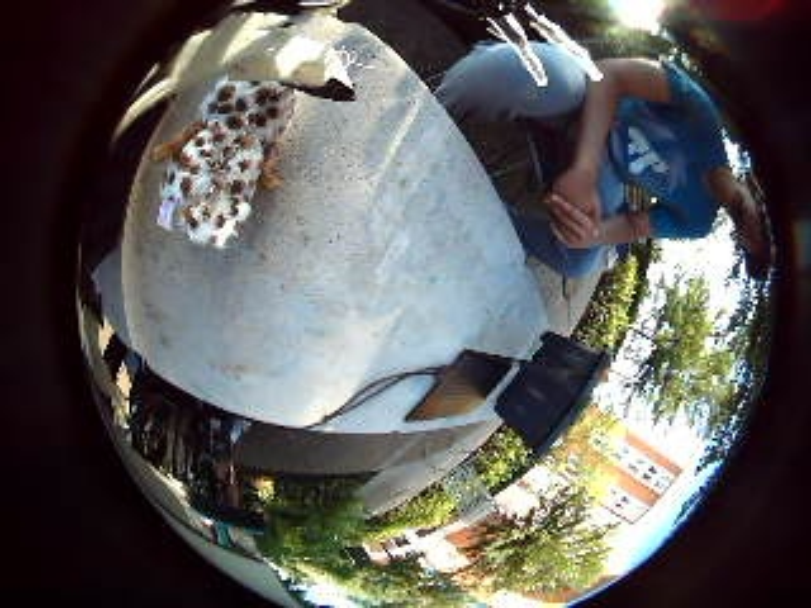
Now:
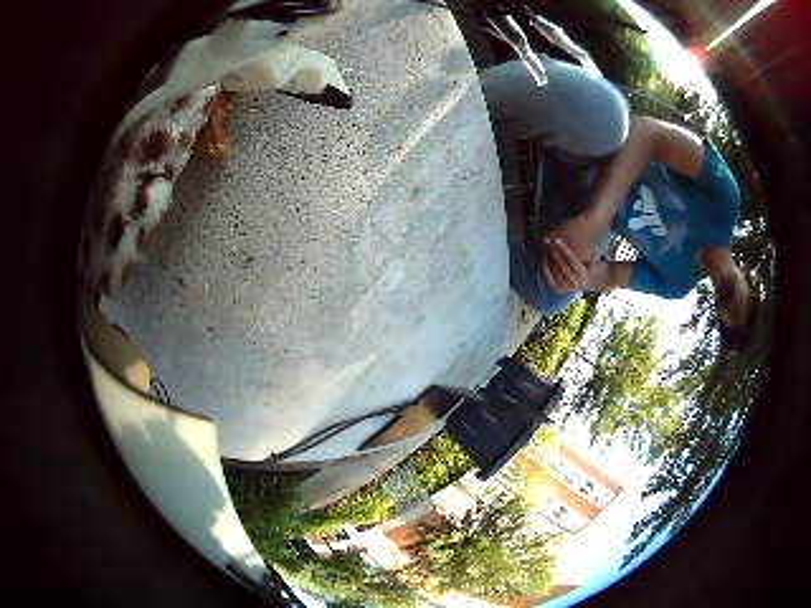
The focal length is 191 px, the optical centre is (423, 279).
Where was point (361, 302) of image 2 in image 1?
[381, 263]
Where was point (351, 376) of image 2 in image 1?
[383, 328]
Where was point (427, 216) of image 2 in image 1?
[416, 198]
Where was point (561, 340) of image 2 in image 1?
[616, 318]
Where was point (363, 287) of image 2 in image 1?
[381, 251]
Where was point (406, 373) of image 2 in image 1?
[434, 332]
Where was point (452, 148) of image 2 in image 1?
[422, 147]
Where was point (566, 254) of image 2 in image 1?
[565, 208]
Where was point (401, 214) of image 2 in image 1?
[396, 199]
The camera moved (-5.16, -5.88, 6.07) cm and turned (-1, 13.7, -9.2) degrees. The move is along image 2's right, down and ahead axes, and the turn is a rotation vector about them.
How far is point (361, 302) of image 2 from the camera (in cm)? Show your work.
In image 1: (381, 263)
Lens distortion: small
Without the rotation = (381, 263) rotated by (1, -13.7, 9.2) degrees = (333, 247)
Parallax in y = 247 - 302 = -55 px
Pixels from centre = 247 - 279 = -32 px
Depth = (focal length * move down - pixels from centre * move ahead) / parallax = (191 * (-5.88) - (-32) * 6.07) / (-55) = (-1123.08 - (-194.24)) / (-55) = -928.84 / (-55) = 16.9 cm
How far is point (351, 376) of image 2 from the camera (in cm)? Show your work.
In image 1: (383, 328)
Lens distortion: too large to triangulate
Depth ~ 20.1 cm
